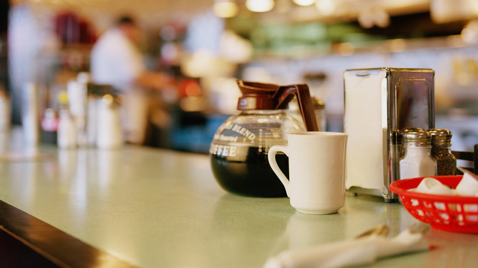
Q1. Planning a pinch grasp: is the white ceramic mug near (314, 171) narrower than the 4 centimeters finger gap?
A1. no

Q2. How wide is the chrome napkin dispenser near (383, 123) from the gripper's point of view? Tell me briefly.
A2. 12.8 centimeters, roughly.

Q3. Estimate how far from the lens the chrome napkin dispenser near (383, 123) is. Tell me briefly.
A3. Roughly 107.8 centimeters from the viewpoint.

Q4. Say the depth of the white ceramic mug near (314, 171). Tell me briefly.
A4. That's 99.0 centimeters.

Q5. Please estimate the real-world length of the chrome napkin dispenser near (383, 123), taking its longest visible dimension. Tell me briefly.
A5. close to 18.6 centimeters

